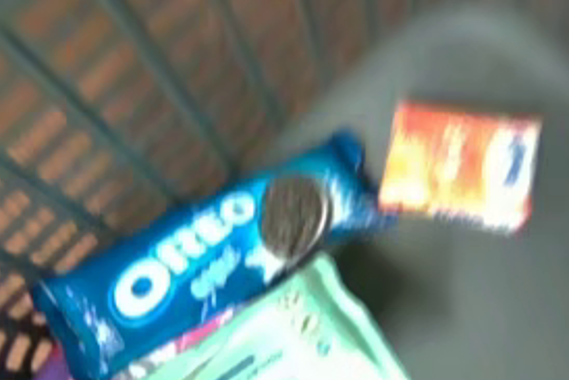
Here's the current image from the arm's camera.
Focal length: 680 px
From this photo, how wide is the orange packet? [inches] 2.9 in
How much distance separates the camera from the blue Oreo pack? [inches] 13.6 in
